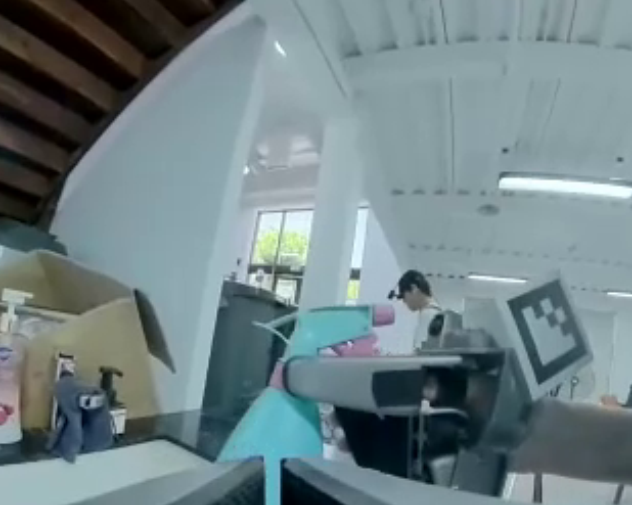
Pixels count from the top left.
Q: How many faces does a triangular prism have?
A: A triangular prism has five faces.
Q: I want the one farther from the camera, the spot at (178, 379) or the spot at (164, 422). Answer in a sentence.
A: Of the spot at (178, 379) and the spot at (164, 422), the more remote from the camera is the spot at (178, 379).
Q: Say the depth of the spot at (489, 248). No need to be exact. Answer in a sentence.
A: The distance between the lens and the spot at (489, 248) is 418 centimetres.
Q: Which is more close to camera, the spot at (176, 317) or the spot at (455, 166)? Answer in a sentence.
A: When the spot at (176, 317) and the spot at (455, 166) are compared by distance to the camera, the closer is the spot at (176, 317).
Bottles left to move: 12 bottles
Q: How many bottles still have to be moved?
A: There are 12 bottles left to move.
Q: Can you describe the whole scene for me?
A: The view looks upward into a white room with strip lights on the ceiling and a window in the back. A teal and pink spray bottle is in front, next to a gripper with a black-and-white marker on it. An open cardboard box and some pump bottles are on the left, and a person in a dark cap is in the background.
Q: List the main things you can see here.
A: Spray bottle, gripper, square black-and-white marker, cardboard box, pump bottles, person in a cap, window, ceiling lights
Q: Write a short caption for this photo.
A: A gripper holds a teal and pink spray bottle in a bright white room.
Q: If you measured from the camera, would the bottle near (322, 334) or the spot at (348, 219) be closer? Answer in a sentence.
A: Comparing the bottle near (322, 334) and the spot at (348, 219), the smaller distance from the camera belongs to the bottle near (322, 334).
